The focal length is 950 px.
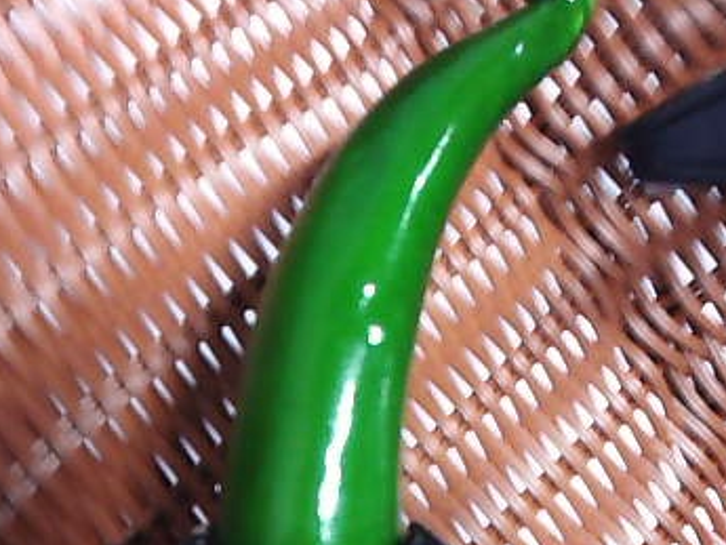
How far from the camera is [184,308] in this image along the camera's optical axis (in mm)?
182

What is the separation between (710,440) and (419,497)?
75 millimetres

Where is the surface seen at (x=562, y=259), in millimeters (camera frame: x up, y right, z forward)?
(3, 47, 227)

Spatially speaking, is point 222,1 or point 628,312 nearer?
point 222,1

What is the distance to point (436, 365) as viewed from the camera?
0.206 m

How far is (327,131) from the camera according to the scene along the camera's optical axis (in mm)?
202

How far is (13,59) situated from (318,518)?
0.112 m

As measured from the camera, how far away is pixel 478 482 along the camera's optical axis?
0.200 meters

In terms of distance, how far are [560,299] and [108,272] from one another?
0.104 m

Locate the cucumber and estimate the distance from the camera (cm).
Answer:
[350, 344], 12.9 cm

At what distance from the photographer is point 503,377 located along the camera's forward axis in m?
0.211

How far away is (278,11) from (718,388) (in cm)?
12.9

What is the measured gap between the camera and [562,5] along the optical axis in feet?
0.614

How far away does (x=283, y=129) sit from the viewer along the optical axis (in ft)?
0.650

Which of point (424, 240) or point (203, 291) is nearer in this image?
point (424, 240)

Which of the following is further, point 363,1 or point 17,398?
point 363,1

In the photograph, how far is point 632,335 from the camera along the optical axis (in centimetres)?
22.5

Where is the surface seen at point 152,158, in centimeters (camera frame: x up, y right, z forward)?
(2.2, -4.1, 18.6)
